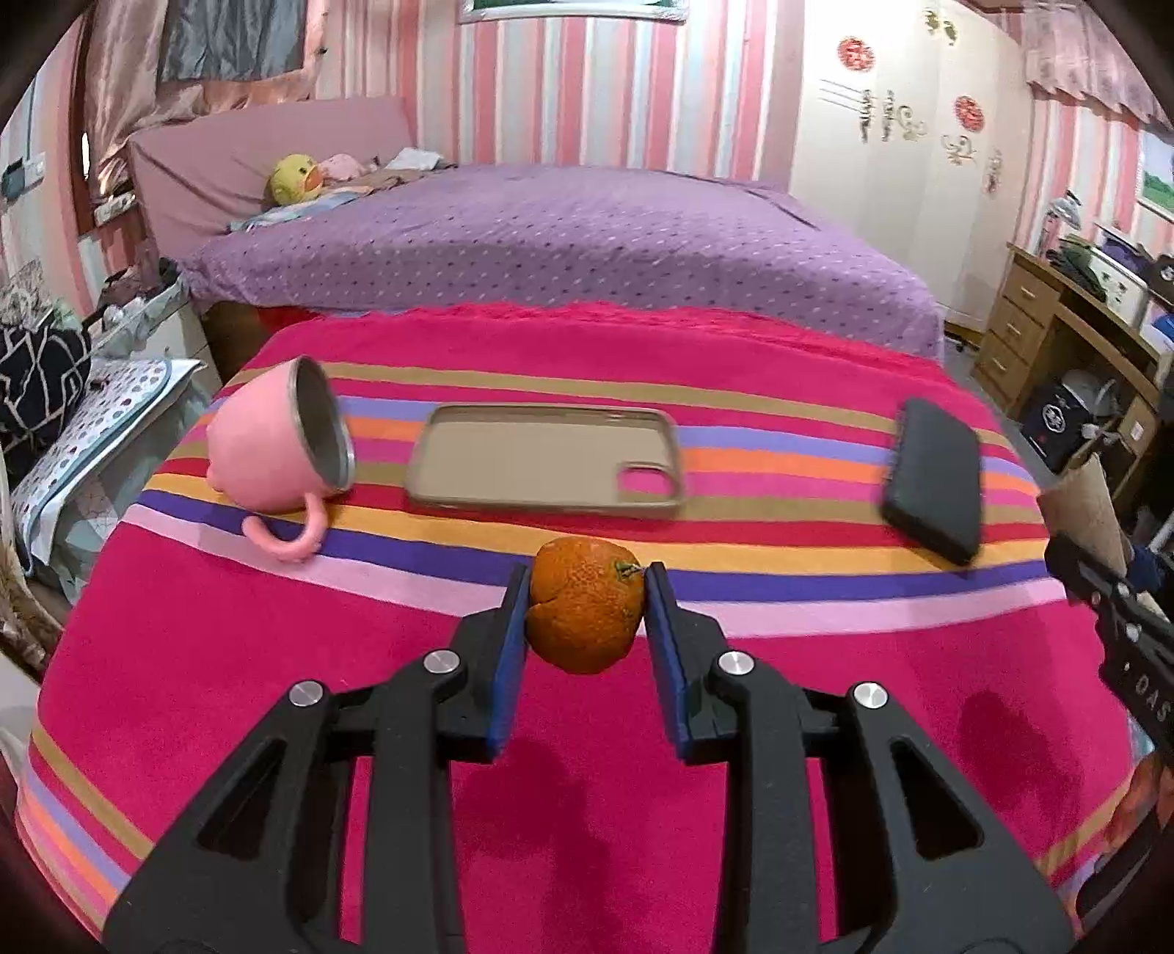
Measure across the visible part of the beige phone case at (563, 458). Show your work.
Real size ≈ 15.4 cm
Edge pixels: (410, 452), (683, 464)
Size in pixels = √((683 − 410)² + (464 − 452)²) = 273 px
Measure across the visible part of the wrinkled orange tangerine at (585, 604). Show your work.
Real size ≈ 3.4 cm
Edge pixels: (579, 675), (592, 537)
Size in pixels = √((592 − 579)² + (675 − 537)²) = 139 px
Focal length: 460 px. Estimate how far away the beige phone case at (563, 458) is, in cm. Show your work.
Distance from the camera = focal length × real size / size in pixels = 460 × 15.4 / 273 = 25.9 cm
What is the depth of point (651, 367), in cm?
31.0
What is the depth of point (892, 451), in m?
0.271
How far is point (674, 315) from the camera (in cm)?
36.2
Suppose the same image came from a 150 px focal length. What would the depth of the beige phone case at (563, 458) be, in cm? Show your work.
Distance from the camera = focal length × real size / size in pixels = 150 × 15.4 / 273 = 8.5 cm
